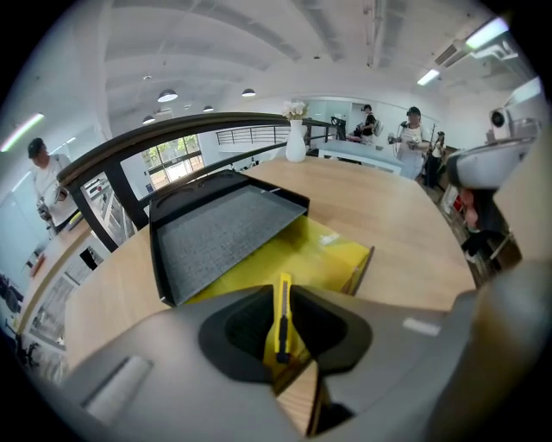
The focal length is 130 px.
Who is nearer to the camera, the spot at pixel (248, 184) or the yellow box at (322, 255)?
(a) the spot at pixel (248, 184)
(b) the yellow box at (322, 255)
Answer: b
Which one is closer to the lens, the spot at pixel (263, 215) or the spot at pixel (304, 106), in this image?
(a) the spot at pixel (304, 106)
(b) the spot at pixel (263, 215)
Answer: b
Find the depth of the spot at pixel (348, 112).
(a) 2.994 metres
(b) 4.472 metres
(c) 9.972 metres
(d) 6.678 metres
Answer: b
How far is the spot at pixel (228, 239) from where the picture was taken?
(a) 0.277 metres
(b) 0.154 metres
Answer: b
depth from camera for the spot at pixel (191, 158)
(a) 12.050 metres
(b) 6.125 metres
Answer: b
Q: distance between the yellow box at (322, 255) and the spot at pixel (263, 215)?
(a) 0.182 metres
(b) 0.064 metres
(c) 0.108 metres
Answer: c
